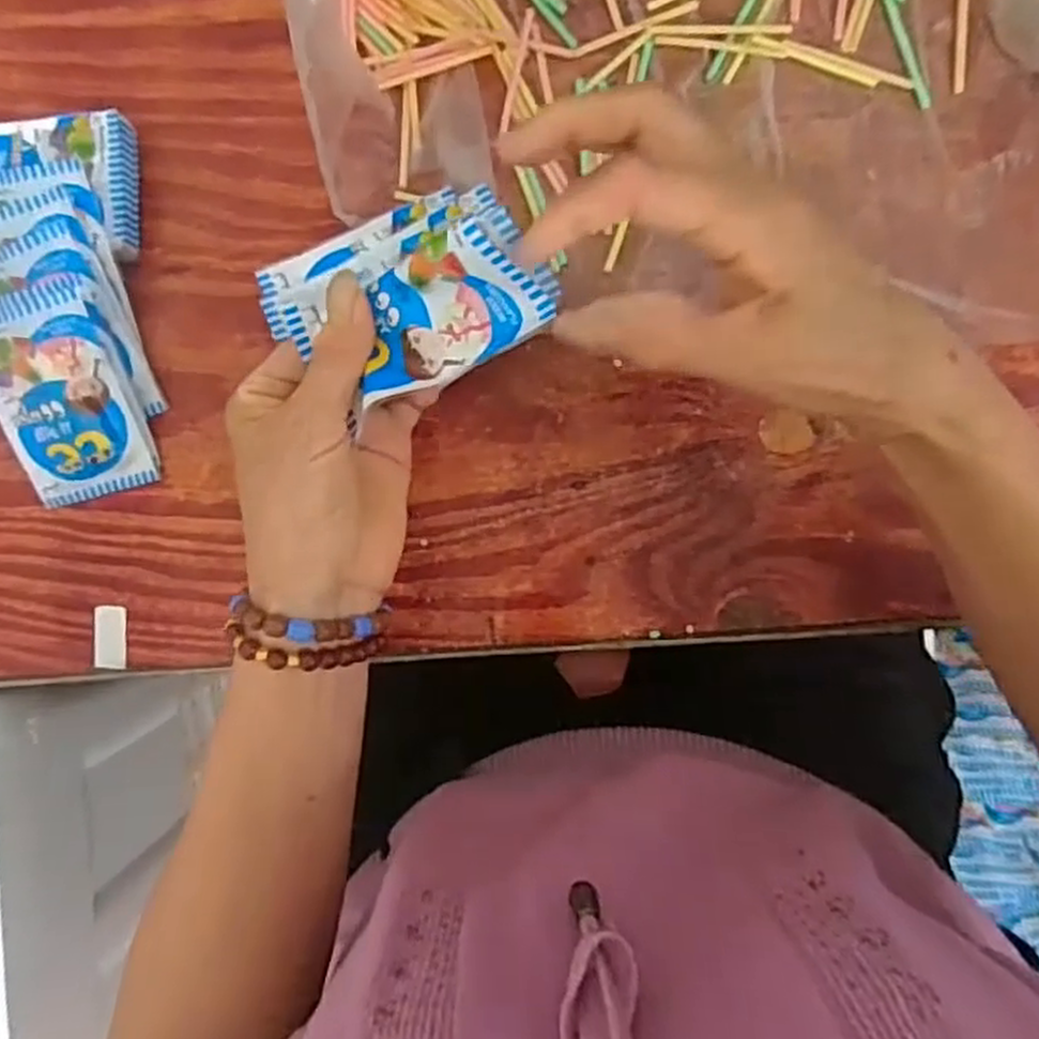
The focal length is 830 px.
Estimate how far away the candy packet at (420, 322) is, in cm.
29.1
